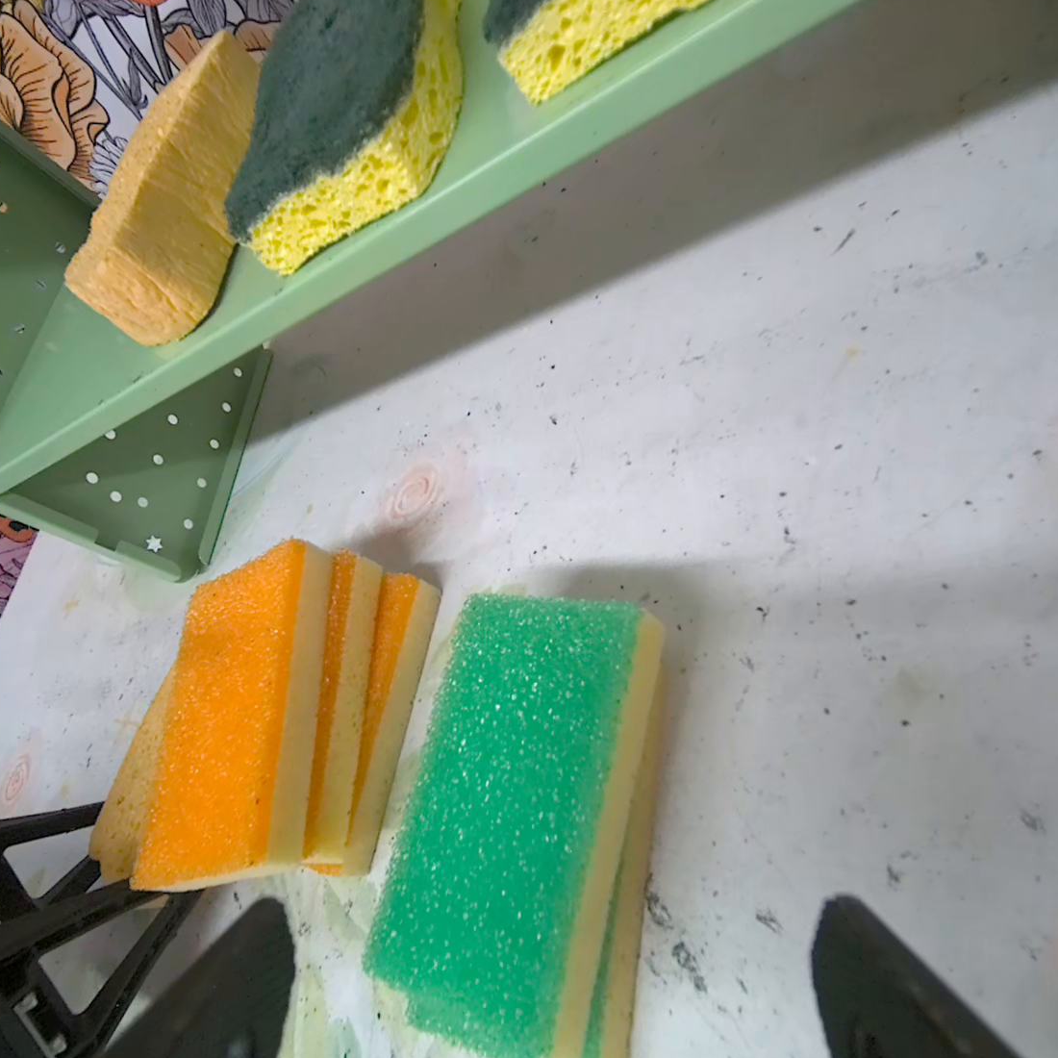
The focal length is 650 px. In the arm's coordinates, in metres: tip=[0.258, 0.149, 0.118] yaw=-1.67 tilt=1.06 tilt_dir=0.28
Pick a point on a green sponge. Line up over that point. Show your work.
Green sponge: pixel (484, 945)
Where the gripper would land: (767, 928)
Gap right in the picture ≈ -0.064 m
Gap up in the picture ≈ -0.003 m
Picture right, in the arm's axes = (cos(yaw), sin(yaw)) = (cos(-1.67), sin(-1.67)) = (-0.099, -0.995)
Picture up, in the arm's axes = (-sin(yaw), cos(yaw)) = (0.995, -0.099)
Move = gap right · picture right + gap up · picture up = -0.064 · (-0.099, -0.995) + (-0.003) · (0.995, -0.099) = (0.003, 0.064) m
Target = tip + move = (0.258, 0.149) + (0.003, 0.064) = (0.261, 0.213) m
Length of the move = √(0.003² + 0.064²) = 0.064 m
Lined up already (within 0.02 m)? 0.064 ≥ 0.02, so no
